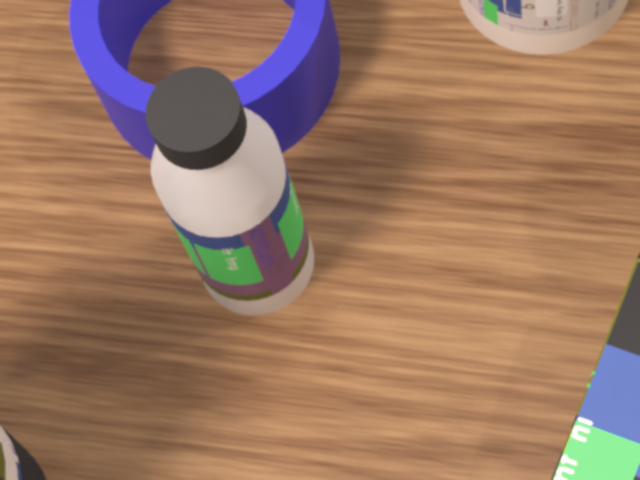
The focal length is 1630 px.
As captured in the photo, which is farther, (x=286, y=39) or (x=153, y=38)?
(x=153, y=38)

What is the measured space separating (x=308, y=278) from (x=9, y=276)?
118mm

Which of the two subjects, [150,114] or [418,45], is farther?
[418,45]

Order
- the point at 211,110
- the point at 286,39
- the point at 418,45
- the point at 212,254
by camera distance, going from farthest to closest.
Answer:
the point at 418,45, the point at 286,39, the point at 212,254, the point at 211,110

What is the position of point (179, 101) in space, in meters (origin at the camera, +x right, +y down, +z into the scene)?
(-0.044, -0.043, 0.508)

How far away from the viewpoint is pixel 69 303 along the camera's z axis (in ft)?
2.042

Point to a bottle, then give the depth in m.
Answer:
(228, 192), 0.523 m

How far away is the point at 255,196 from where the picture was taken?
1.740ft

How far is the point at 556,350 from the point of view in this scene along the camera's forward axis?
590 millimetres

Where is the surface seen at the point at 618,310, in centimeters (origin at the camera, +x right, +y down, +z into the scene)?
(9.6, 2.3, 52.4)

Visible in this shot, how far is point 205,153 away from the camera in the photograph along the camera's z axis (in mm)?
502

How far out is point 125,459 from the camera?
1.951 ft

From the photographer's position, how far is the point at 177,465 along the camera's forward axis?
0.591 m

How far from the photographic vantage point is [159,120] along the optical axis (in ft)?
1.660

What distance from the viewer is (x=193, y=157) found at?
19.83 inches

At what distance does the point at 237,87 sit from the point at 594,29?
144 mm

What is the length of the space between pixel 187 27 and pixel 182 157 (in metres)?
0.172

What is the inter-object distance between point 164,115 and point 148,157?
0.136 meters
